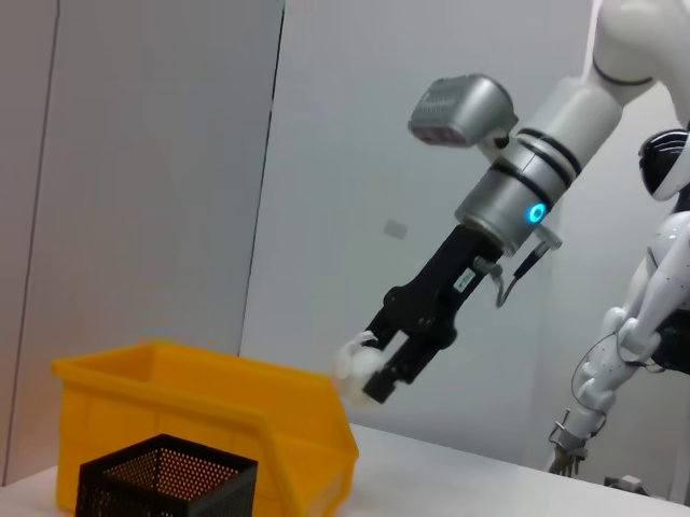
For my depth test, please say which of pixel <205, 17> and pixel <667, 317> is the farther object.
pixel <667, 317>

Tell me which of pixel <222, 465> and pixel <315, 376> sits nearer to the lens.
pixel <222, 465>

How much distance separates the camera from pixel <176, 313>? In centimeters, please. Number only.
76.9

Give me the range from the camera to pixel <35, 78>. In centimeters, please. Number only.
52.3

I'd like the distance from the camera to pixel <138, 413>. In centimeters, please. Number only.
49.0

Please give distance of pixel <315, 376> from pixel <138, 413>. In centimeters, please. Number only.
15.9

